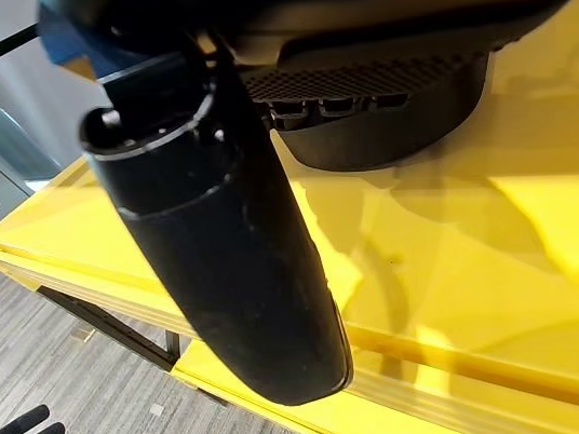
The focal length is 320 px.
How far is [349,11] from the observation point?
4.6 centimetres

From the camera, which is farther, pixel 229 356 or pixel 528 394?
pixel 528 394

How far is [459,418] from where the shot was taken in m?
0.12

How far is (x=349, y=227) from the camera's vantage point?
0.20m

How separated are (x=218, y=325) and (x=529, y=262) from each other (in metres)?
0.14

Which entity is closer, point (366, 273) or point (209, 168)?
point (209, 168)

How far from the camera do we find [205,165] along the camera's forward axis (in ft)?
0.17

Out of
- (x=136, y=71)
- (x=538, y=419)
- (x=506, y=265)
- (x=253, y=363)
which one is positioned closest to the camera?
(x=136, y=71)

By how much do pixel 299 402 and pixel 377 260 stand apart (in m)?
0.10

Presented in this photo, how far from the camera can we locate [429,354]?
130 millimetres

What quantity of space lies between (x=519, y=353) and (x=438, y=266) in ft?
0.16

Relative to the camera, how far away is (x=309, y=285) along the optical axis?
0.224 ft

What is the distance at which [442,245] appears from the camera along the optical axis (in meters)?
0.16

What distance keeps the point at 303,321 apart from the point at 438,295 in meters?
0.10

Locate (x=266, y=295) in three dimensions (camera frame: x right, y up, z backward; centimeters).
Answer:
(-0.4, -1.5, -6.3)

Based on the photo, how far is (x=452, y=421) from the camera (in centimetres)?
12.2

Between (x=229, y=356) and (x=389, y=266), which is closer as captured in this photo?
(x=229, y=356)

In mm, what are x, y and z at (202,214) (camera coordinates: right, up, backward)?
(-14, 0, -54)

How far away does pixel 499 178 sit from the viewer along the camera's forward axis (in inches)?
6.96

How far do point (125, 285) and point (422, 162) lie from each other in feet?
0.76

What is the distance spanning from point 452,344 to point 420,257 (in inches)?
1.79

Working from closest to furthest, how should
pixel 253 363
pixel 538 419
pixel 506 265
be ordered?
pixel 253 363, pixel 538 419, pixel 506 265

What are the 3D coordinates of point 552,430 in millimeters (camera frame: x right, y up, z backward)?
(83, -67, -98)
